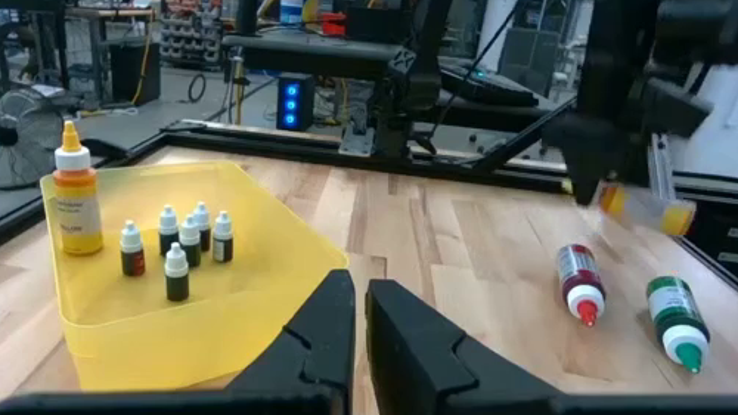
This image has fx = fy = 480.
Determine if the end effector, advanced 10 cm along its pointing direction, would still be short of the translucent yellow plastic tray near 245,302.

yes

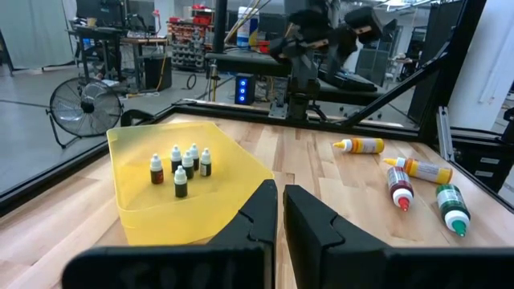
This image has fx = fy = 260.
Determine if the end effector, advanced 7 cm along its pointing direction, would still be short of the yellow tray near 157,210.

yes

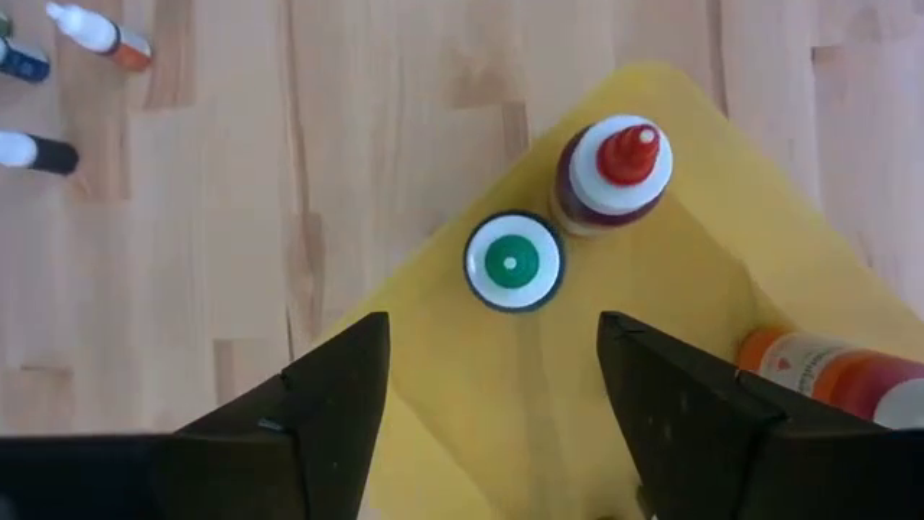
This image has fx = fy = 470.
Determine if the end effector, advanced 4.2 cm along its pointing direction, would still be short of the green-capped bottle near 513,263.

no

